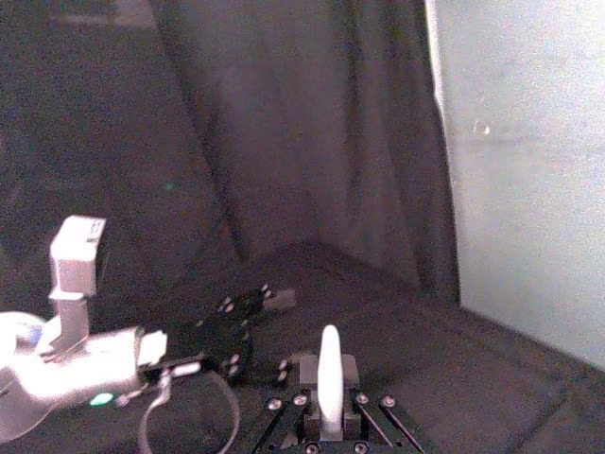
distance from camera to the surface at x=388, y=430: 11.8 centimeters
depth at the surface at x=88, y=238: 24.8 centimeters
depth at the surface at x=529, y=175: 67.2 centimeters
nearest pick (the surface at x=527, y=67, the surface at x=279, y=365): The surface at x=279, y=365
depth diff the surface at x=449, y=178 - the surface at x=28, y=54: 21.7 centimeters
